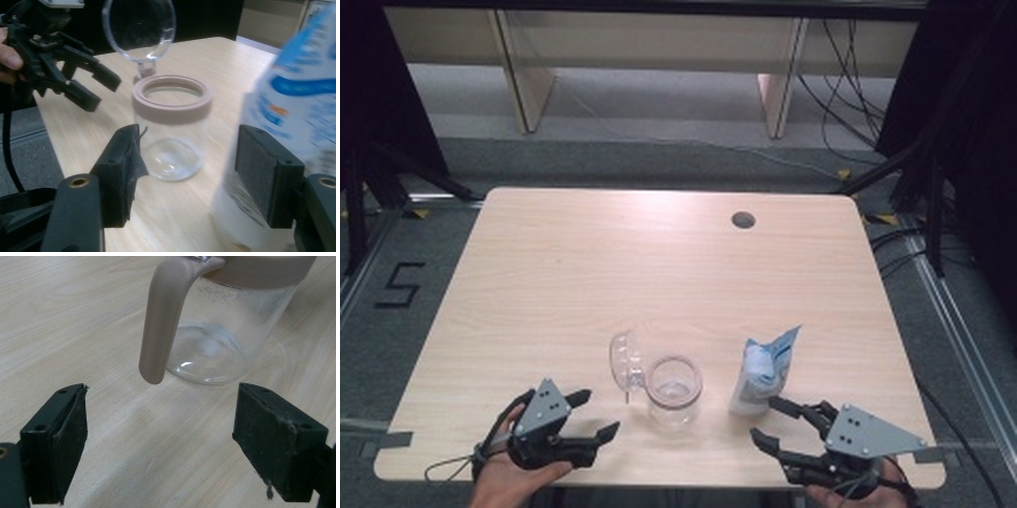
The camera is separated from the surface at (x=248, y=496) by 14.3 centimeters.
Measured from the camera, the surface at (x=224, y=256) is 11.8 centimeters away.
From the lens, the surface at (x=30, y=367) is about 17.5 centimeters away.
